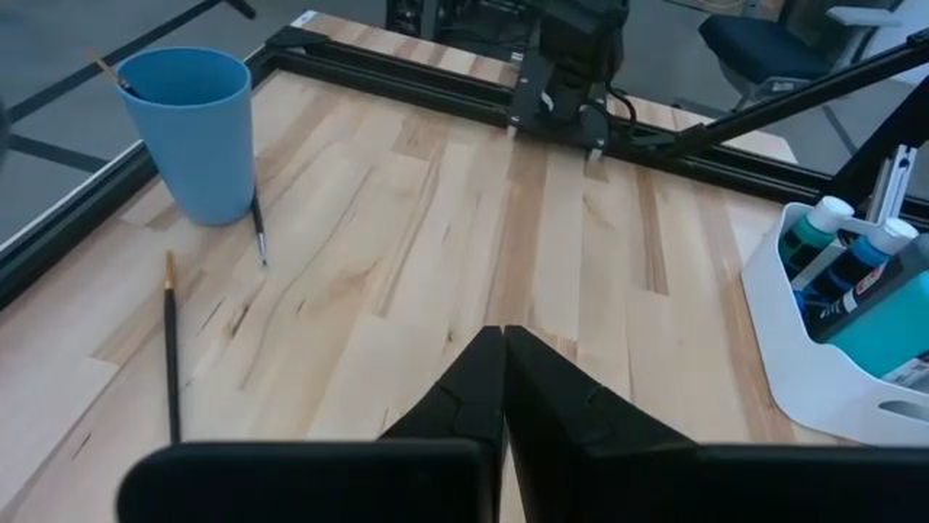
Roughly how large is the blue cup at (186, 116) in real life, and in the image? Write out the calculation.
True size: about 12.8 cm
Edges: (183, 49), (191, 217)
Size in pixels = sqrt((191 - 183)^2 + (217 - 49)^2) = 168 px
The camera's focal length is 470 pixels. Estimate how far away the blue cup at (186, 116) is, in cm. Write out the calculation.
Distance from the camera = focal length * true size / size in pixels = 470 * 12.8 / 168 = 35.8 cm
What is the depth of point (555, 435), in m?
0.068
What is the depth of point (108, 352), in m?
0.312
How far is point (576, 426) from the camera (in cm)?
6.2
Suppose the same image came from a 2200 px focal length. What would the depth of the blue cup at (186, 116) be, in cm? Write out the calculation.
Distance from the camera = focal length * true size / size in pixels = 2200 * 12.8 / 168 = 167.6 cm
